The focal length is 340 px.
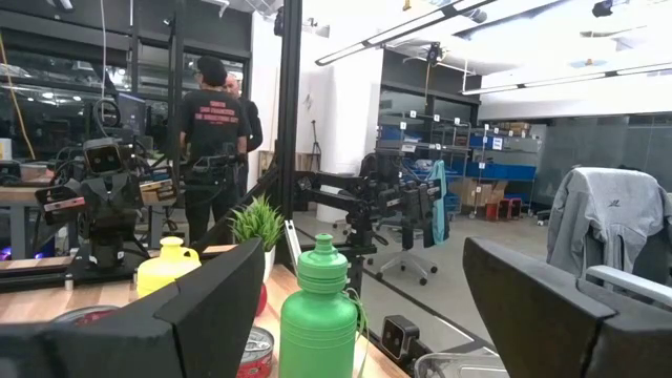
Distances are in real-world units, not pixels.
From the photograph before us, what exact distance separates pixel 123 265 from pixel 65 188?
0.244m

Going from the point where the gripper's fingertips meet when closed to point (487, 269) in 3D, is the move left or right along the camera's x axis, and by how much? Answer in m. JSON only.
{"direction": "right", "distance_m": 0.031}

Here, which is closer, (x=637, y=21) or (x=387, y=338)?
(x=387, y=338)

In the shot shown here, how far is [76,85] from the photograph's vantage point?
12.529 ft

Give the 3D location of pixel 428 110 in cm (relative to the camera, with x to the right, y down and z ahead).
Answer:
(145.4, -131.0, 544.2)

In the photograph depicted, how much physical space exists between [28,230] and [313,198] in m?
1.567

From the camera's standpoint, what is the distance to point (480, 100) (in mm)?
5704

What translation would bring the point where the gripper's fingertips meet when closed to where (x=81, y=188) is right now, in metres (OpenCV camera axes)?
(-0.393, -0.025, 0.393)

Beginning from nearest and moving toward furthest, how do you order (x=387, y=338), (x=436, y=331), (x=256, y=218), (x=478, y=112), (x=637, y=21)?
(x=387, y=338) → (x=256, y=218) → (x=436, y=331) → (x=637, y=21) → (x=478, y=112)

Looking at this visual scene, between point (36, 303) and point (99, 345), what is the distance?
70.8 cm

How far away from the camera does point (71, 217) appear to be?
50.8cm

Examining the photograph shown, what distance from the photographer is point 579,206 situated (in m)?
1.256

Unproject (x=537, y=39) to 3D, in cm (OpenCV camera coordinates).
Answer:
(267.5, -206.0, 452.7)

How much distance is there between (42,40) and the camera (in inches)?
144.56

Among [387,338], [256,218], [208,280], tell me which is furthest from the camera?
[256,218]

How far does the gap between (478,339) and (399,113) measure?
3.824 m

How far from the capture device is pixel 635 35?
13.541 feet

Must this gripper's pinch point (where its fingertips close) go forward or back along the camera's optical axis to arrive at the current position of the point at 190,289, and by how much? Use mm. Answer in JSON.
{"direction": "back", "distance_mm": 39}

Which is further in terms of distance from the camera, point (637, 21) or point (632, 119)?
point (632, 119)

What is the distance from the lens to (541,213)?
5.267 metres

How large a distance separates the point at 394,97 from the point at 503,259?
5462mm

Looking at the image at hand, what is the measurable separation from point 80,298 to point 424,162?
16.387 feet

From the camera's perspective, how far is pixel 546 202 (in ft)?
17.181

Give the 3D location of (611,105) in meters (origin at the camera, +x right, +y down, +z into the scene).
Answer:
(3.722, -1.185, 4.576)

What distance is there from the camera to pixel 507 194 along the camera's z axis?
5.488 m

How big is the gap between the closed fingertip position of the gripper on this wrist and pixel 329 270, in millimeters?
192

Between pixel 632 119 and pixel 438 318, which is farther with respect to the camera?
pixel 632 119
